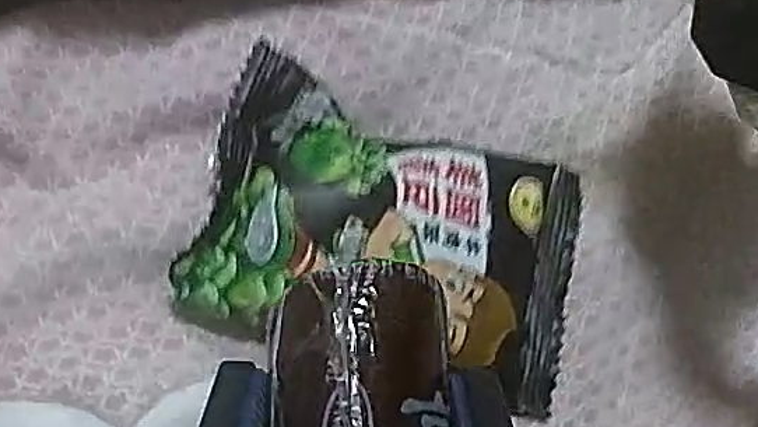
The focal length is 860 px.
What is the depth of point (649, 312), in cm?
17.1
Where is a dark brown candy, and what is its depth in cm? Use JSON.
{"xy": [355, 331], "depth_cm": 11.1}
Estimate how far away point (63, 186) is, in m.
0.149
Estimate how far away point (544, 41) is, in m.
0.190
